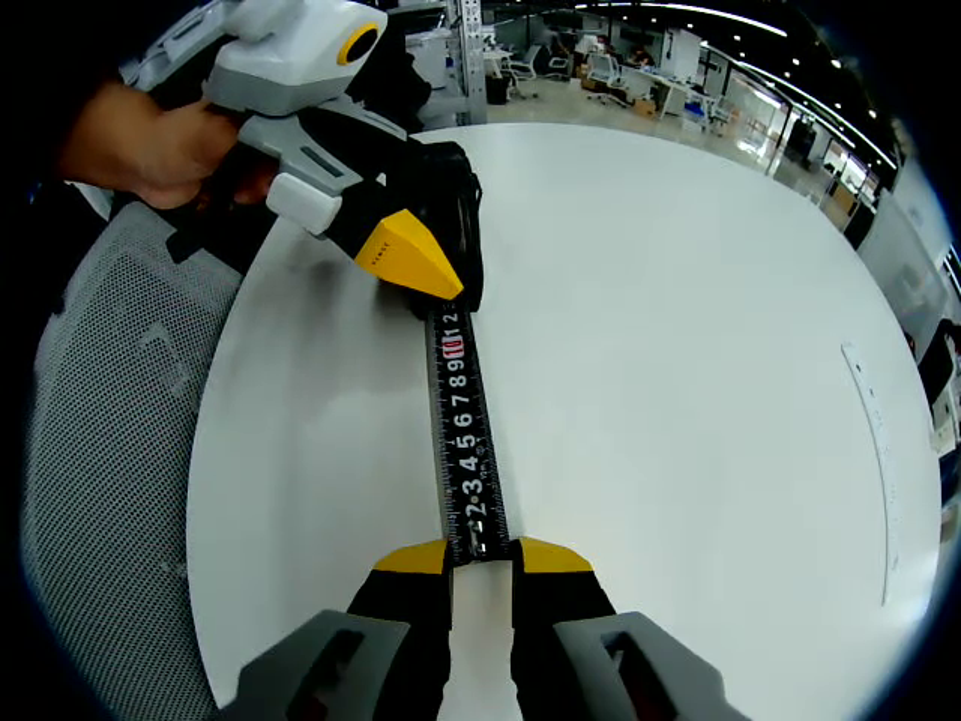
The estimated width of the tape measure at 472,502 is 21 mm.
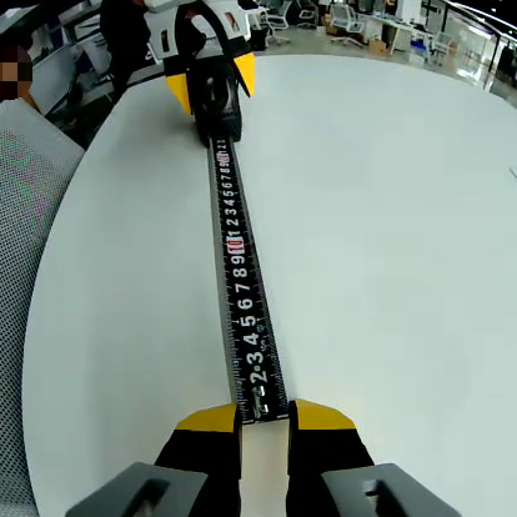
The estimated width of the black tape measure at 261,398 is 24 mm.
